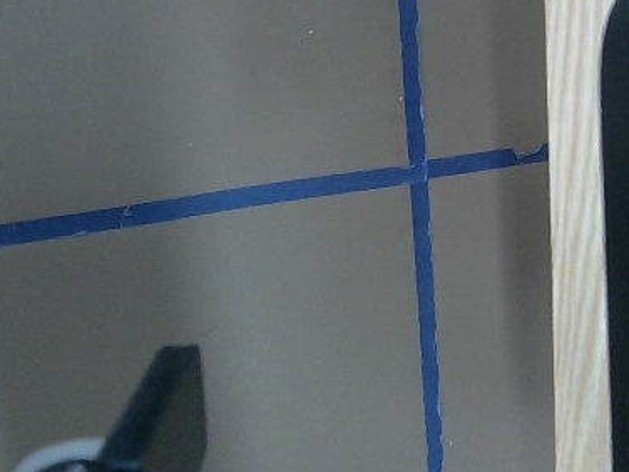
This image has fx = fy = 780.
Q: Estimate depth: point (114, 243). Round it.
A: ~0.36 metres
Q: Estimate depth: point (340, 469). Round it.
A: ~0.42 metres
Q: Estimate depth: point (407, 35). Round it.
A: ~0.37 metres
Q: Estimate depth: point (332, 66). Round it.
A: ~0.36 metres
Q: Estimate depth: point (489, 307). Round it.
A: ~0.42 metres
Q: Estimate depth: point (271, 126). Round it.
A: ~0.36 metres
